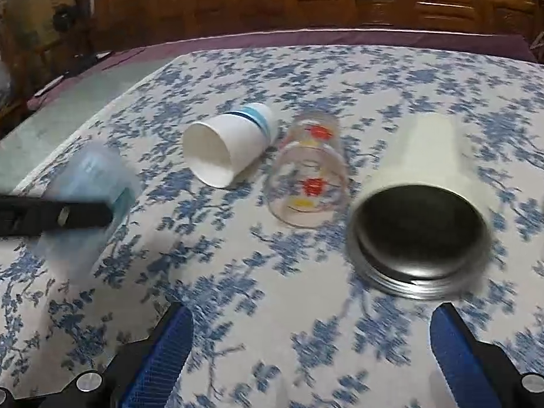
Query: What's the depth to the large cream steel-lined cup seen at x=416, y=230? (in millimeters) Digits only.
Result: 240
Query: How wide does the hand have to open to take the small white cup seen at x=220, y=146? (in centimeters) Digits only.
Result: 5.8
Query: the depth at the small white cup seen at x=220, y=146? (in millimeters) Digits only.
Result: 326
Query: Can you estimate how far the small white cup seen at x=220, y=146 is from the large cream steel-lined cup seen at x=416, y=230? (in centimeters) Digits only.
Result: 19.3
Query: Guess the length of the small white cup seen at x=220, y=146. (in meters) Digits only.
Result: 0.102
